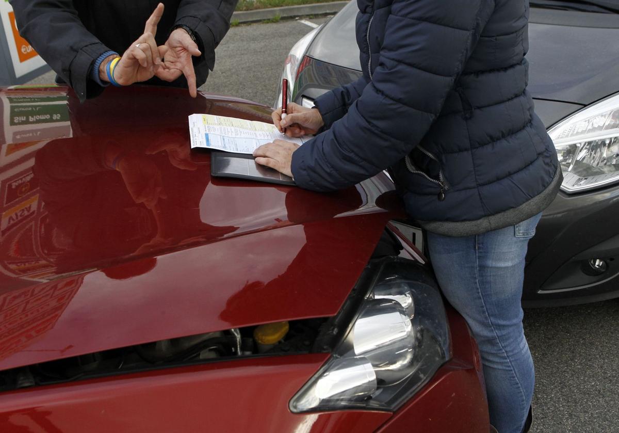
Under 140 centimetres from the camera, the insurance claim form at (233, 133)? No.
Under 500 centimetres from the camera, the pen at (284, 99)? Yes.
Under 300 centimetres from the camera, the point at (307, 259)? Yes.
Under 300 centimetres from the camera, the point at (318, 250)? Yes.
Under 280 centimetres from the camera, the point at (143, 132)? Yes.
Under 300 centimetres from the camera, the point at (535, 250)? Yes.
